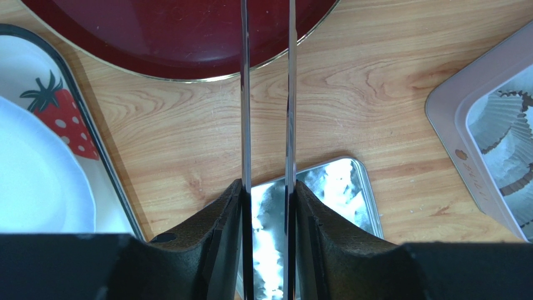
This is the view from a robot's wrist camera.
- Turned upside down by a half turn, would the image show the white plate seen at (31, 175) in its left half?
= no
- Would tapping the strawberry tray seen at (56, 115) from the left move it closer to the middle of the image?
= yes
- If the image were rotated a full 360 degrees, which side would the tin seen at (447, 119) be on, left or right?
= right
